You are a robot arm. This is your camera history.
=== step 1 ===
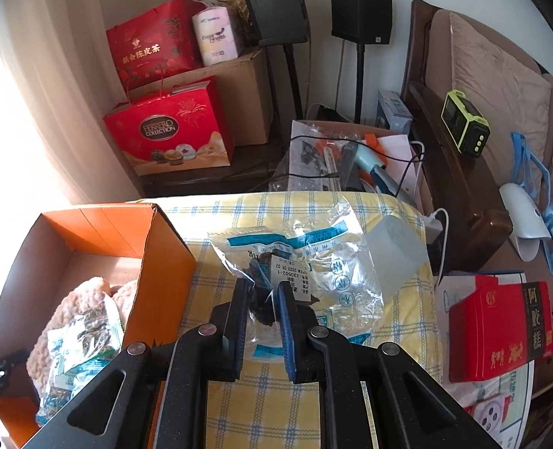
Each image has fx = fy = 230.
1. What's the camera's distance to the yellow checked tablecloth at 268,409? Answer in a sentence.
It's 15.0 cm away.
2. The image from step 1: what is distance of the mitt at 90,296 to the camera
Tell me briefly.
About 18.3 cm from the camera.
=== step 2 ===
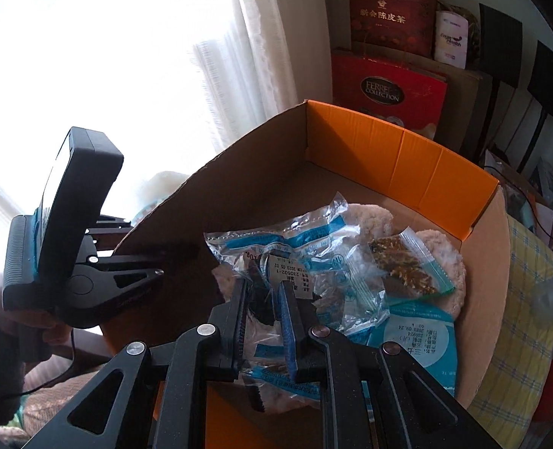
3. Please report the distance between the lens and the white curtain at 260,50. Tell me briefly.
Estimated at 31.0 cm.
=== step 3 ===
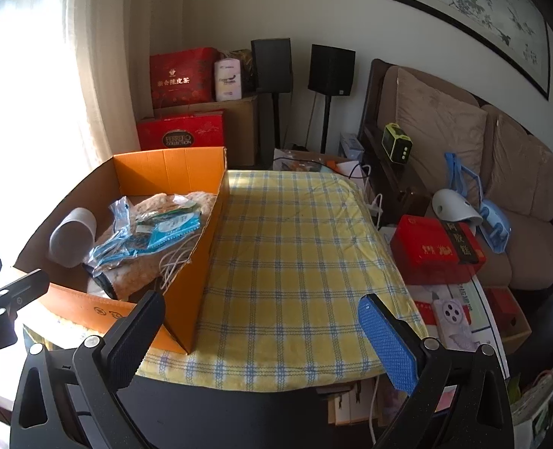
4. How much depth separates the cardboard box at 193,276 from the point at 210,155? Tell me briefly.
Looks like 17.1 cm.
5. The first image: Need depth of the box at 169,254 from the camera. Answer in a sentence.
The camera is 18.2 cm from the box at 169,254.
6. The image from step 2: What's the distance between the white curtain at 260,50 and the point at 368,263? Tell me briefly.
Estimated: 37.0 cm.
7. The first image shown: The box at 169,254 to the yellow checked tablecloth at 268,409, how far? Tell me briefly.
15.9 cm or so.
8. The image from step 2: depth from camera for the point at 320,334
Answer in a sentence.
The camera is 7.4 cm from the point at 320,334.
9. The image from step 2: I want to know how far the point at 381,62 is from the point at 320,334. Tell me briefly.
Roughly 60.2 cm.
